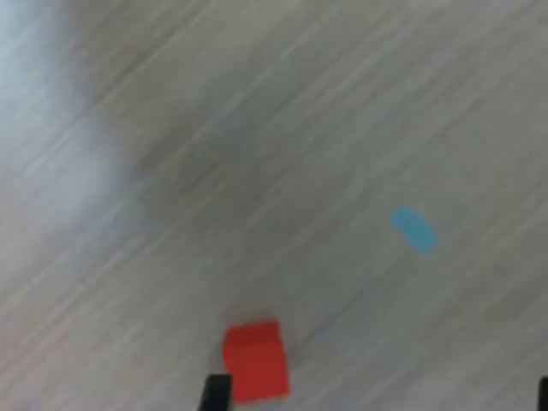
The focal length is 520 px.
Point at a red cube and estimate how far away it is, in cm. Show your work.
Pixel: (253, 354)
Opposite edges: (226, 367), (285, 357)
Size in the image = sqrt((285 - 226)^2 + (367 - 357)^2) = 60 px
Actual size ≈ 2.6 cm
Distance = focal length * actual size / size in the image = 520 * 2.6 / 60 = 22.5 cm
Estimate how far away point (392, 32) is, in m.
0.232
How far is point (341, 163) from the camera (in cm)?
24.0
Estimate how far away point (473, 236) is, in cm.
24.5
